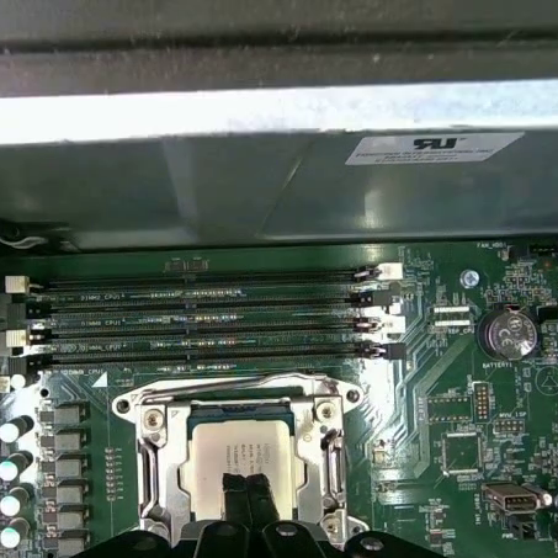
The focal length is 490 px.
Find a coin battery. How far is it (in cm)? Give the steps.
Pixel: (509, 334)
Edge pixels: (476, 333), (537, 333)
Apparent span = 537 - 476 = 61 px
Actual span ≈ 2.4 cm
Depth = focal length × actual span / apparent span = 490 × 2.4 / 61 = 19.3 cm
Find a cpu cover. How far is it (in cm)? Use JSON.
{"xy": [153, 473], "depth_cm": 19.3}
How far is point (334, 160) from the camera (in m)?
0.102
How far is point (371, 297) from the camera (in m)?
0.188
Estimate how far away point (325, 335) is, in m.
0.200
